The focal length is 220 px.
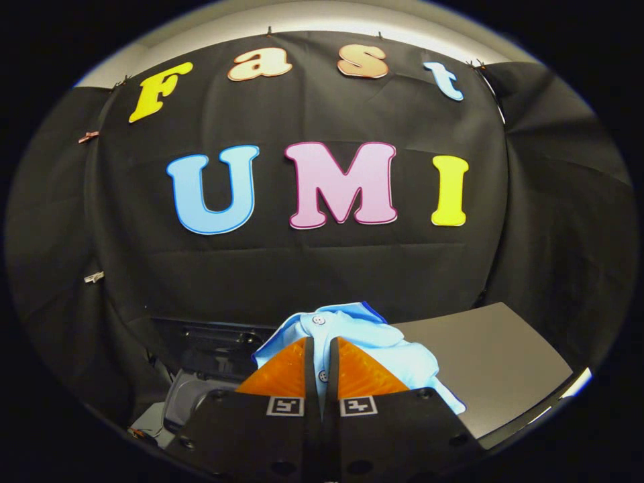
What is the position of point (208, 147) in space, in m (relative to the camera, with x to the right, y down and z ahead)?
(-0.360, -0.347, 0.575)

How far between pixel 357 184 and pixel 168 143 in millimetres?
672

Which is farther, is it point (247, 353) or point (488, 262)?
point (488, 262)

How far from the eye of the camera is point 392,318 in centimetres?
83.5

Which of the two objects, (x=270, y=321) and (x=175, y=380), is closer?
(x=175, y=380)

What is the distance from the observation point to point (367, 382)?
0.079 metres

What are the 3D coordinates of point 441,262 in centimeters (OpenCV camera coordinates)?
(47.2, 9.1, 77.3)

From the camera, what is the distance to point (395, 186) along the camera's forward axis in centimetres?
68.0

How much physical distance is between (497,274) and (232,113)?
130.3cm

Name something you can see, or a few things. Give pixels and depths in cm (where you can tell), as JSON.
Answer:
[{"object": "dark washing machine", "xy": [206, 355], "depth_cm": 38.7}, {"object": "flat grey panel", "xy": [488, 362], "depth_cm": 29.3}, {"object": "light blue shirt", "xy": [360, 335]}]

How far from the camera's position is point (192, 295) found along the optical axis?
2.345ft

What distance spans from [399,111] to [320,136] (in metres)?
0.306

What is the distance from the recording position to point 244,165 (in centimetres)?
61.4

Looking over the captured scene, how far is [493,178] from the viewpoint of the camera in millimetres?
669

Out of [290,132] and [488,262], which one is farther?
[488,262]

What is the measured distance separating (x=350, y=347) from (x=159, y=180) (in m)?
0.799

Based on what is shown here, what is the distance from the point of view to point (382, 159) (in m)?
0.651

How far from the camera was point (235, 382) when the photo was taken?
1.325ft
